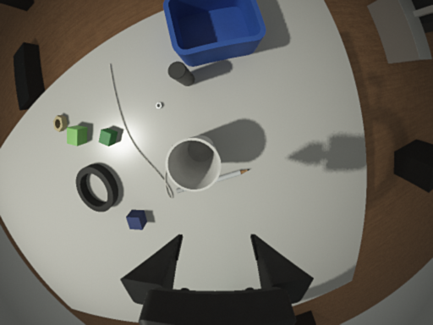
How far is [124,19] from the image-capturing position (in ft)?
2.95

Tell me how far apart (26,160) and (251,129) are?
0.62 m

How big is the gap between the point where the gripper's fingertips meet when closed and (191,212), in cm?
20.7

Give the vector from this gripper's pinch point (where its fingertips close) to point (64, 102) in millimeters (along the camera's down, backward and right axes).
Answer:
(-195, -137, -331)

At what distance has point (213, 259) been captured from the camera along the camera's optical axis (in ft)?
1.28

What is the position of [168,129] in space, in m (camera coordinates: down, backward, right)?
(-0.056, -0.307, -0.082)

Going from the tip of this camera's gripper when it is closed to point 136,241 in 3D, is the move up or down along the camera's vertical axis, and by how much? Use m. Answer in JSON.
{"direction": "down", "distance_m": 0.123}

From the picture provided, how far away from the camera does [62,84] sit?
0.28 metres

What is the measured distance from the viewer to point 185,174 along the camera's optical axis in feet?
0.86

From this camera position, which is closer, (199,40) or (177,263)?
(199,40)

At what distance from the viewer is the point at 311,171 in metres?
0.32

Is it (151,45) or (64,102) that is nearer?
(151,45)

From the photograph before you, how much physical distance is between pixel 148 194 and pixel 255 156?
0.711 ft

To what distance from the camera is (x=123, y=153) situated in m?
0.32

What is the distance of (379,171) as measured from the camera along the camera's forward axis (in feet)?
3.86

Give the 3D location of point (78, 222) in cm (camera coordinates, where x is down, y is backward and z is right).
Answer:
(15.9, -37.8, -37.0)

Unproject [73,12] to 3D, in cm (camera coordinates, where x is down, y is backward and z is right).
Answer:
(-125.7, -83.2, -119.3)

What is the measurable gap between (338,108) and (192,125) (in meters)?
0.28

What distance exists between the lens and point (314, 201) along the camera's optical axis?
34.2cm

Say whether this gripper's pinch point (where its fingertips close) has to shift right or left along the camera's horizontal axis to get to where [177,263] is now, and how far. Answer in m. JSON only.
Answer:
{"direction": "left", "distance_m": 0.094}

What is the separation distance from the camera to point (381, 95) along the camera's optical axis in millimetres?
993

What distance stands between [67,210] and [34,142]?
20.8 cm

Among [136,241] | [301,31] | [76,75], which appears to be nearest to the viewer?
[301,31]

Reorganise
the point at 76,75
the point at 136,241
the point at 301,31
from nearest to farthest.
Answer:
1. the point at 301,31
2. the point at 76,75
3. the point at 136,241

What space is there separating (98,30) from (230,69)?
1.37 metres

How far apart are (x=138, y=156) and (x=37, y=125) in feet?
1.05
